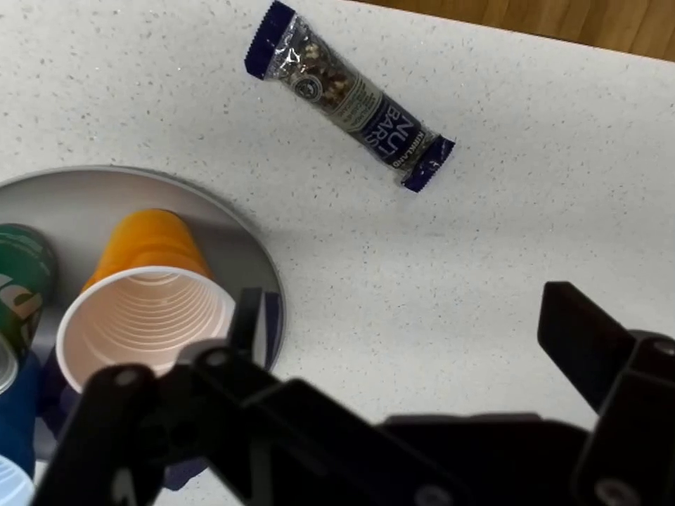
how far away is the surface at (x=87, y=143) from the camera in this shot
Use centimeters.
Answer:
31.8 centimeters, roughly.
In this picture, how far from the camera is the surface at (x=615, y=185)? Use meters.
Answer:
It's 0.461 meters away.
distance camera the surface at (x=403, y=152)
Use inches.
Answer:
Depth: 14.4 inches.
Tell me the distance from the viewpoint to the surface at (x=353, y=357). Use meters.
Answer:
It's roughly 0.473 meters from the lens.
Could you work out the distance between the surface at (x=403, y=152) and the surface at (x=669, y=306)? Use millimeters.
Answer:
Roughly 382 millimeters.
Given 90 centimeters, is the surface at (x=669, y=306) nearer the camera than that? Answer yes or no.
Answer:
Yes
